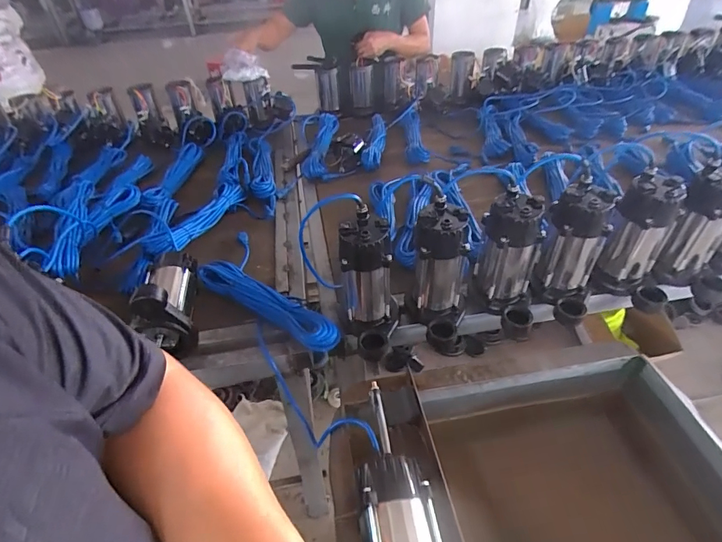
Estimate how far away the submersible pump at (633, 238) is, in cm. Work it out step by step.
Edge pixels: (663, 172), (613, 293)
Actual size ≈ 24.7 cm
Size in the image = sqrt((663 - 613)^2 + (293 - 172)^2) = 131 px
Focal length ≈ 420 px
Distance from the camera = focal length * actual size / size in the image = 420 * 24.7 / 131 = 79.2 cm
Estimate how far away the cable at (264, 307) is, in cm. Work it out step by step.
Edge pixels: (204, 264), (336, 345)
Actual size ≈ 31.6 cm
Size in the image = sqrt((336 - 204)^2 + (345 - 264)^2) = 155 px
Distance from the camera = focal length * actual size / size in the image = 420 * 31.6 / 155 = 85.6 cm
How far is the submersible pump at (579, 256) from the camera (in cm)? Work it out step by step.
Edge pixels: (603, 188), (560, 322)
Actual size ≈ 26.8 cm
Size in the image = sqrt((603 - 560)^2 + (322 - 188)^2) = 141 px
Distance from the camera = focal length * actual size / size in the image = 420 * 26.8 / 141 = 79.8 cm
